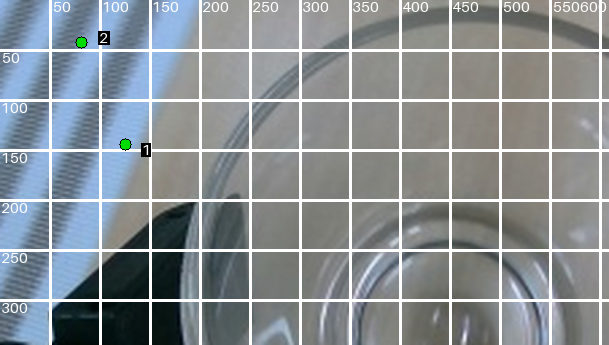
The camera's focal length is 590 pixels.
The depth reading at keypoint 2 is 23cm.
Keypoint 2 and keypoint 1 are 5cm apart.
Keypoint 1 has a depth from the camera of 21cm.
